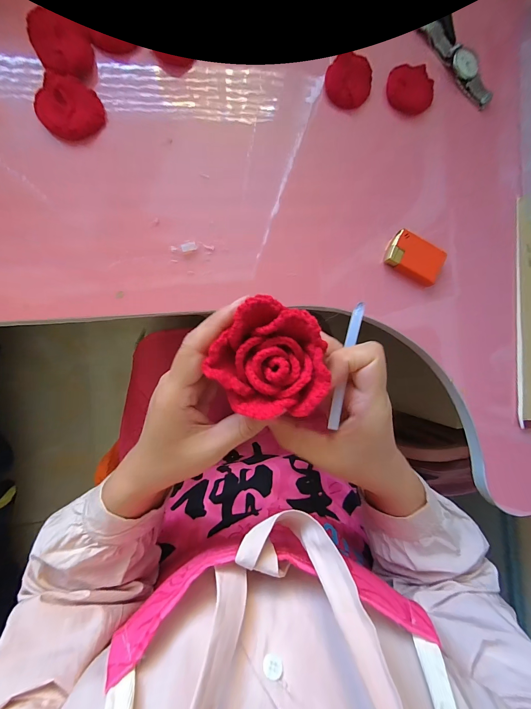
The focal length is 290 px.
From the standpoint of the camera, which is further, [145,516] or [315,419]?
[145,516]

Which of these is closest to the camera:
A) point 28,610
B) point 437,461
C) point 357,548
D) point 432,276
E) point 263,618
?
point 263,618

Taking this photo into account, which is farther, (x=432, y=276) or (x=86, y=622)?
(x=432, y=276)

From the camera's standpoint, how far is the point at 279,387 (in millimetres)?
178

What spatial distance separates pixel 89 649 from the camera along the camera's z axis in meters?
0.204

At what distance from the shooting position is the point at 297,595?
0.676 feet

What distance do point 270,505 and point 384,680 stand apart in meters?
0.218

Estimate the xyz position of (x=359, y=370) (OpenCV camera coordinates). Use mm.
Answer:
(61, 10, 188)

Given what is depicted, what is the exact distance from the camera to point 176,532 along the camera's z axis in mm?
351

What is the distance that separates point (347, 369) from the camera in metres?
0.186

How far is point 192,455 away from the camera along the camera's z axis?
19.2cm

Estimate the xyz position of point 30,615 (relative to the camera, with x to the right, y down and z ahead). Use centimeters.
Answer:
(-17.7, 19.6, 21.6)

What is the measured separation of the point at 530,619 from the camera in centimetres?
83.1

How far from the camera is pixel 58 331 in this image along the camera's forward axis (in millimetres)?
910

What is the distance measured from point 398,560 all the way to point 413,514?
6.2 centimetres

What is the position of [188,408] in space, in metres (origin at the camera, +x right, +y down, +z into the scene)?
(-0.051, 0.035, 0.188)

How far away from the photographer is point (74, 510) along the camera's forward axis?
260 mm

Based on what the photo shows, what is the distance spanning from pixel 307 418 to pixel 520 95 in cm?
45.5

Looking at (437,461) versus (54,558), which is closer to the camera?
(54,558)

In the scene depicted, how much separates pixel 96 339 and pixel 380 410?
3.452 feet

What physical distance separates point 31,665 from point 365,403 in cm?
28.6

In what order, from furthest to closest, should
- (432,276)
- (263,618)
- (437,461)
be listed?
(437,461)
(432,276)
(263,618)

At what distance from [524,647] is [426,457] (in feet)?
2.218
